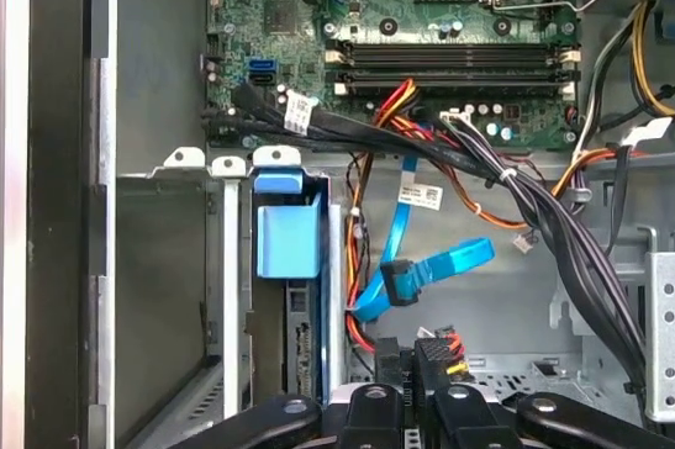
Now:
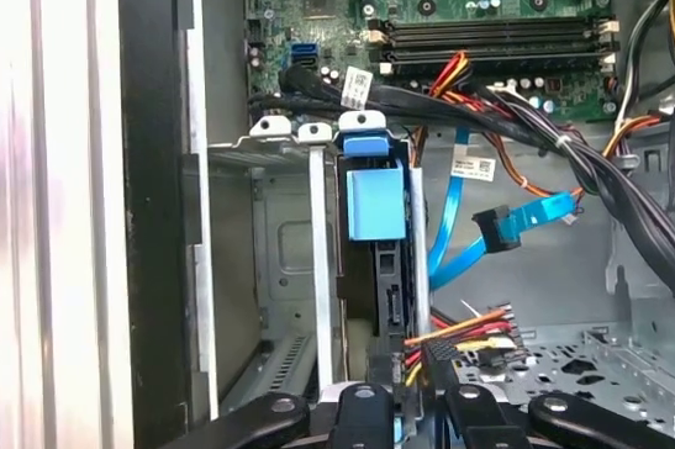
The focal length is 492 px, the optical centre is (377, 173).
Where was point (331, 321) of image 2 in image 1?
[238, 355]
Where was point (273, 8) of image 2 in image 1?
[233, 22]
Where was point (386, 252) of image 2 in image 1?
[298, 289]
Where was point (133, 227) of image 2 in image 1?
[34, 257]
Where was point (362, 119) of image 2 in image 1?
[276, 154]
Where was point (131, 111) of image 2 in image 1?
[37, 140]
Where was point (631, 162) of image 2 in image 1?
[583, 195]
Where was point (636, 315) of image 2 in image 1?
[586, 348]
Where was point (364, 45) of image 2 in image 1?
[323, 63]
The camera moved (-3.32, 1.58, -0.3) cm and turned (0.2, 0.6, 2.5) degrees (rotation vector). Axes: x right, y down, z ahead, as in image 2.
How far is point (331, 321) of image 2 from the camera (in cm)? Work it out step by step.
In image 1: (238, 355)
Lens distortion: small
Corrected for the turn = (238, 355) rotated by (-0.2, -0.6, -2.5) degrees = (240, 364)
Disparity in x = 240 - 331 = -91 px
Pixels from centre = 240 - 377 = -137 px
Depth = (focal length * move right - pixels from centre * move ahead) / disparity = (492 * (-3.32) - (-137) * (-0.3)) / (-91) = (-1633.44 - 41.1) / (-91) = -1674.54 / (-91) = 18.4 cm
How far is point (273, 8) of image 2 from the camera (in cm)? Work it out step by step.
In image 1: (233, 22)
Lens distortion: small
Corrected for the turn = (233, 22) rotated by (-0.2, -0.6, -2.5) degrees = (221, 30)
Disparity in x = 221 - 273 = -52 px
Pixels from centre = 221 - 377 = -156 px
Depth = (focal length * move right - pixels from centre * move ahead) / disparity = (492 * (-3.32) - (-156) * (-0.3)) / (-52) = (-1633.44 - 46.8) / (-52) = -1680.24 / (-52) = 32.3 cm
